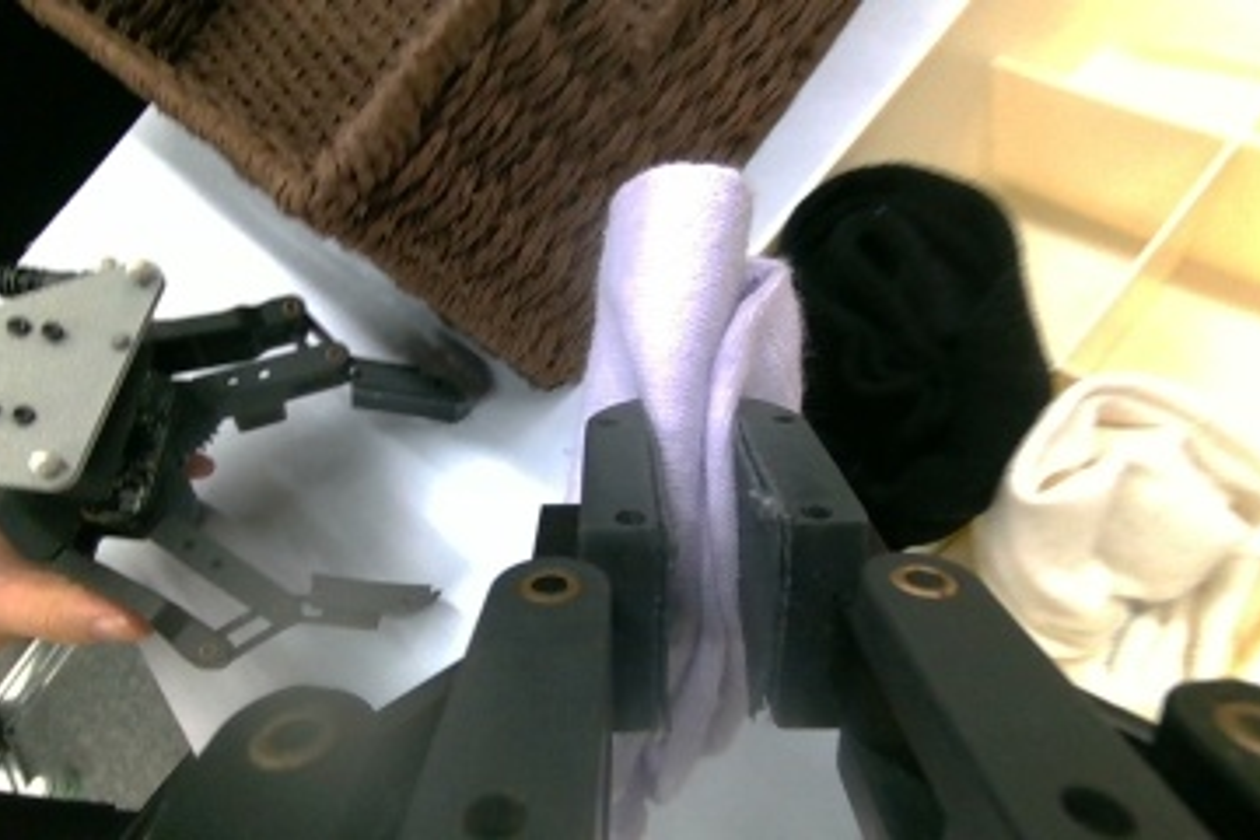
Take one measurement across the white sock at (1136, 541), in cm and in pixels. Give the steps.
True size ≈ 5.1 cm
Opposite edges: (1022, 449), (1237, 623)
Apparent size = √((1237 − 1022)² + (623 − 449)²) = 277 px
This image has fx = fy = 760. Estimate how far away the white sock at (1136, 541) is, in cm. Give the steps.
Depth = focal length × true size ÷ apparent size = 760 × 5.1 ÷ 277 = 14.0 cm
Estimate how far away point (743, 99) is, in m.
0.250
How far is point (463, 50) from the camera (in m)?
0.173
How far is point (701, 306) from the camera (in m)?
0.093
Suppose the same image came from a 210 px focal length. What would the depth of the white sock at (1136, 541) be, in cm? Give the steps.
Depth = focal length × true size ÷ apparent size = 210 × 5.1 ÷ 277 = 3.9 cm
